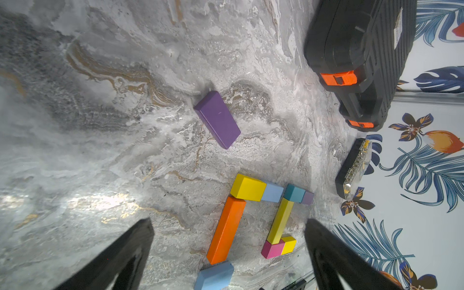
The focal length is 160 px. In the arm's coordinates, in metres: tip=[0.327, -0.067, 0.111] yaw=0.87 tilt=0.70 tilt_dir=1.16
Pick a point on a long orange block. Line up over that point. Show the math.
Long orange block: pixel (232, 212)
Going straight down, the gripper lands at: (169, 167)
Error right in the picture ≈ 0.076 m
Error up in the picture ≈ -0.084 m
Picture right, in the arm's axes = (cos(yaw), sin(yaw)) = (cos(0.87), sin(0.87)) = (0.645, 0.764)
Picture up, in the arm's axes = (-sin(yaw), cos(yaw)) = (-0.764, 0.645)
Move = error right × picture right + error up × picture up = 0.076 × (0.645, 0.764) + (-0.084) × (-0.764, 0.645) = (0.113, 0.004) m
Target = tip + move = (0.327, -0.067) + (0.113, 0.004) = (0.440, -0.063) m
Length of the move = √(0.113² + 0.004²) = 0.113 m
Lined up before the move (within 0.02 m)? 0.113 ≥ 0.02, so no
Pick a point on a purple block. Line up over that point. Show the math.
Purple block: pixel (211, 110)
Going straight down, the gripper lands at: (169, 167)
Error right in the picture ≈ 0.045 m
Error up in the picture ≈ 0.054 m
Picture right, in the arm's axes = (cos(yaw), sin(yaw)) = (cos(0.87), sin(0.87)) = (0.645, 0.764)
Picture up, in the arm's axes = (-sin(yaw), cos(yaw)) = (-0.764, 0.645)
Move = error right × picture right + error up × picture up = 0.045 × (0.645, 0.764) + 0.054 × (-0.764, 0.645) = (-0.012, 0.069) m
Target = tip + move = (0.327, -0.067) + (-0.012, 0.069) = (0.315, 0.002) m
Length of the move = √((-0.012)² + 0.069²) = 0.070 m
Lined up before the move (within 0.02 m)? 0.070 ≥ 0.02, so no
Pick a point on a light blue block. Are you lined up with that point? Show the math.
Light blue block: pixel (215, 277)
Going straight down, the gripper lands at: (169, 167)
Error right in the picture ≈ 0.046 m
Error up in the picture ≈ -0.178 m
Picture right, in the arm's axes = (cos(yaw), sin(yaw)) = (cos(0.87), sin(0.87)) = (0.645, 0.764)
Picture up, in the arm's axes = (-sin(yaw), cos(yaw)) = (-0.764, 0.645)
Move = error right × picture right + error up × picture up = 0.046 × (0.645, 0.764) + (-0.178) × (-0.764, 0.645) = (0.166, -0.080) m
Target = tip + move = (0.327, -0.067) + (0.166, -0.080) = (0.493, -0.147) m
Length of the move = √(0.166² + (-0.080)²) = 0.184 m
Lined up (within 0.02 m)? 0.184 ≥ 0.02, so no
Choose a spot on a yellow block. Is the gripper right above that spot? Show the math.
Yellow block: pixel (249, 187)
Going straight down, the gripper lands at: (169, 167)
Error right in the picture ≈ 0.105 m
Error up in the picture ≈ -0.058 m
Picture right, in the arm's axes = (cos(yaw), sin(yaw)) = (cos(0.87), sin(0.87)) = (0.645, 0.764)
Picture up, in the arm's axes = (-sin(yaw), cos(yaw)) = (-0.764, 0.645)
Move = error right × picture right + error up × picture up = 0.105 × (0.645, 0.764) + (-0.058) × (-0.764, 0.645) = (0.112, 0.043) m
Target = tip + move = (0.327, -0.067) + (0.112, 0.043) = (0.439, -0.024) m
Length of the move = √(0.112² + 0.043²) = 0.120 m
Lined up (within 0.02 m)? 0.120 ≥ 0.02, so no
